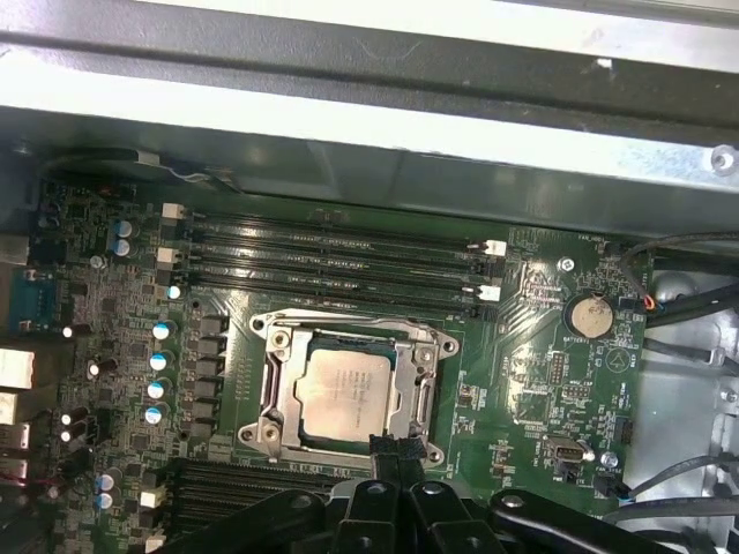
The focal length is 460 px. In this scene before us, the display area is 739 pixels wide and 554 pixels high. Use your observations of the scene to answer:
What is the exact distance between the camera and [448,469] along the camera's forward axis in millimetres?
231

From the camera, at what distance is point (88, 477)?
0.23 metres

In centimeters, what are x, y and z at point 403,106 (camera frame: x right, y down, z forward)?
(0.6, -2.8, 7.4)

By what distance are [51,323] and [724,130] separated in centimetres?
27.0

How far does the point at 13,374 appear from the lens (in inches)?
7.82

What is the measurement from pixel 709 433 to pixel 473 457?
0.13 metres

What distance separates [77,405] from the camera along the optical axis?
22.9cm

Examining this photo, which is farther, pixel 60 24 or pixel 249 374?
pixel 249 374

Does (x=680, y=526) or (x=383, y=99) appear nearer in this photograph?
(x=383, y=99)

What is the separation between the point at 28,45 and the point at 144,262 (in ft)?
0.54

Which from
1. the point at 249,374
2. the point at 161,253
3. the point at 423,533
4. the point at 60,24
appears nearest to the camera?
the point at 60,24

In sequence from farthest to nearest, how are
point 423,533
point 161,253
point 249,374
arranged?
point 249,374, point 161,253, point 423,533

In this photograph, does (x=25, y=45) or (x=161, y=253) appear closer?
(x=25, y=45)

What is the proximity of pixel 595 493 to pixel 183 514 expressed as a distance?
20.9 centimetres

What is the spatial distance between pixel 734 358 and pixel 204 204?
0.953ft

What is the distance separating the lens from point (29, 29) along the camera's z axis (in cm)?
7.2

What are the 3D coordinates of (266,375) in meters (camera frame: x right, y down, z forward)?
(-0.051, 0.046, 0.223)

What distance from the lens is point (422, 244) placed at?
0.22 metres

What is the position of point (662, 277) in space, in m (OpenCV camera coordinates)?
(0.156, -0.003, 0.242)

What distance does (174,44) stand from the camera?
7.2 centimetres

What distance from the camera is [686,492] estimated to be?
244 mm

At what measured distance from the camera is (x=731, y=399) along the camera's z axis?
0.785 ft

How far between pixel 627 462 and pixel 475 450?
87mm
